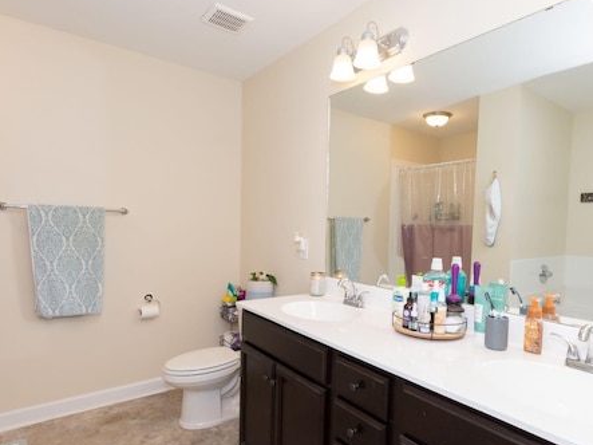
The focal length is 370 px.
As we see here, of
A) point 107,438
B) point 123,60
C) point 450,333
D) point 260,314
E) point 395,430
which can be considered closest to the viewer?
point 395,430

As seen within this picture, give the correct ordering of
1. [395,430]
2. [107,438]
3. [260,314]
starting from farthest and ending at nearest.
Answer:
[107,438] → [260,314] → [395,430]

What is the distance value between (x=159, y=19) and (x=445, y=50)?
5.45 ft

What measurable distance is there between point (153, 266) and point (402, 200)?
76.5 inches

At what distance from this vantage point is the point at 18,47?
8.23ft

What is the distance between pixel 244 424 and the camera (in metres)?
1.91

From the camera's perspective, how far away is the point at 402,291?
61.4 inches

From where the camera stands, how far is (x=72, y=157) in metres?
2.65

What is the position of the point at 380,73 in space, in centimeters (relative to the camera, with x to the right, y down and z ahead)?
(45, -76, 193)

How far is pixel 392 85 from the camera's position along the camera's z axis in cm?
188

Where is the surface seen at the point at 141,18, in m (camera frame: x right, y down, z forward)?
(-0.87, -1.17, 2.36)

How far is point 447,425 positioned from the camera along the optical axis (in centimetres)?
89

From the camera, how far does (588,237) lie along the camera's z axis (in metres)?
1.14

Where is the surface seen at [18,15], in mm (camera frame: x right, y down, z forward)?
(-1584, -1187, 2463)

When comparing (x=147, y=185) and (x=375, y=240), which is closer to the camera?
(x=375, y=240)

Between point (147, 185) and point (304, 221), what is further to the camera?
point (147, 185)

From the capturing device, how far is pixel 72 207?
2.58m

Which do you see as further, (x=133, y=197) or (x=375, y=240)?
(x=133, y=197)

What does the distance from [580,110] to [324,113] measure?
4.54ft

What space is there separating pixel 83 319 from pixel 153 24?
76.1 inches

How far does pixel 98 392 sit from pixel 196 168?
174cm

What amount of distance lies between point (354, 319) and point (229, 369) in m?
1.03

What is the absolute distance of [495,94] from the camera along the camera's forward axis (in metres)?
1.44
